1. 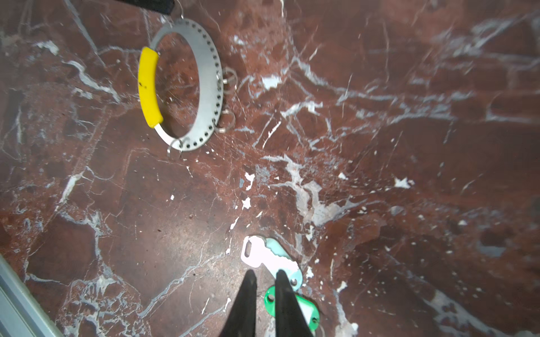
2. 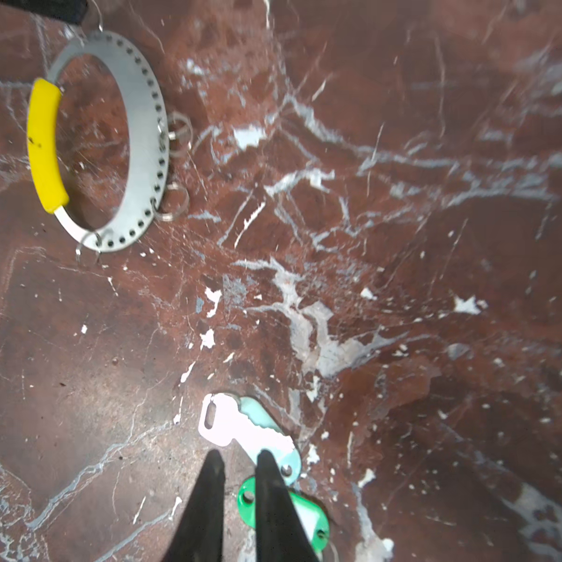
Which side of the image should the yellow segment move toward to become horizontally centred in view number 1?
Right
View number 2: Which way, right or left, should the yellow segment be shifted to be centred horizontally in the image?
Right
